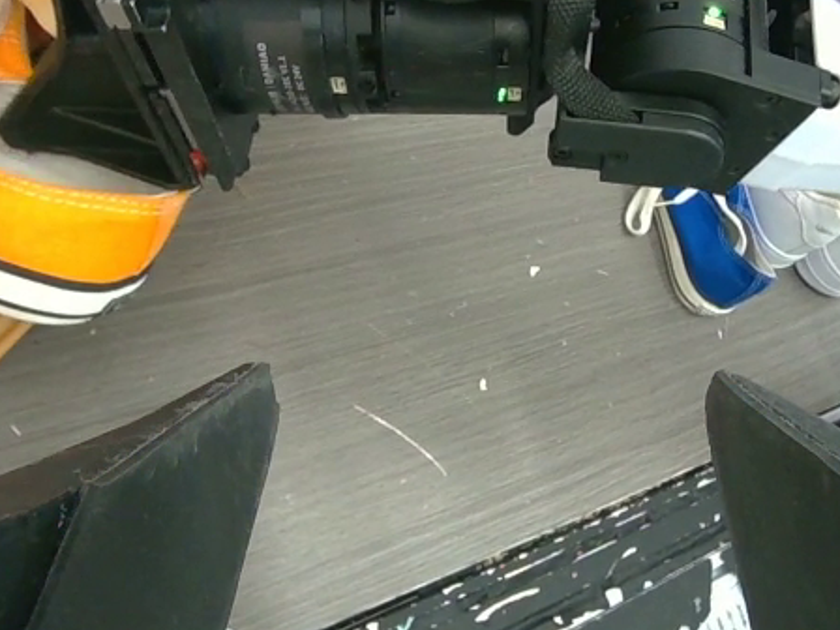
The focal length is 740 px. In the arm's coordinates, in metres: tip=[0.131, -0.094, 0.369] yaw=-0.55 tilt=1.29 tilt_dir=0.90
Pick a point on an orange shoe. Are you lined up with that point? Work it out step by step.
Orange shoe: at (27, 237)
Going straight down, the gripper lands at: (272, 520)
Gap right in the image ≈ -0.121 m
Gap up in the image ≈ 0.076 m
Image right, in the arm's axes = (cos(yaw), sin(yaw)) = (cos(-0.55), sin(-0.55)) = (0.853, -0.523)
Image up, in the arm's axes = (-sin(yaw), cos(yaw)) = (0.523, 0.853)
Move = gap right · image right + gap up · image up = -0.121 · (0.853, -0.523) + 0.076 · (0.523, 0.853) = (-0.063, 0.128) m
Goal = tip + move = (0.131, -0.094) + (-0.063, 0.128) = (0.068, 0.034) m
Distance to move = √((-0.063)² + 0.128²) = 0.143 m
Lined up (within 0.02 m)? 0.143 ≥ 0.02, so no
